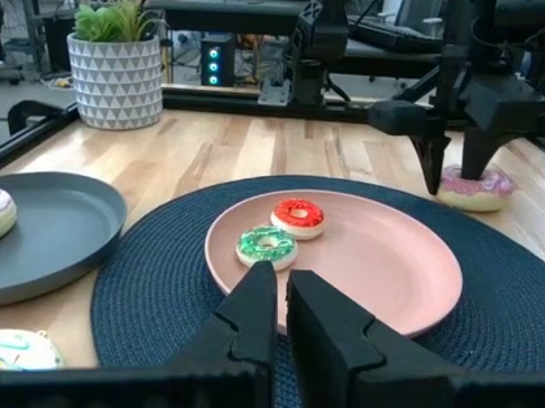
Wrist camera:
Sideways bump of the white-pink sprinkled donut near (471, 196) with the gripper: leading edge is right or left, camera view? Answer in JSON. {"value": "right"}
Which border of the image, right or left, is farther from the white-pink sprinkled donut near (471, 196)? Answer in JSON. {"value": "left"}
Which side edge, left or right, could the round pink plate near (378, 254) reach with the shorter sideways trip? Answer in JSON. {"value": "right"}
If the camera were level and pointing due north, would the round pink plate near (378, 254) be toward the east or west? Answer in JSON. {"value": "east"}
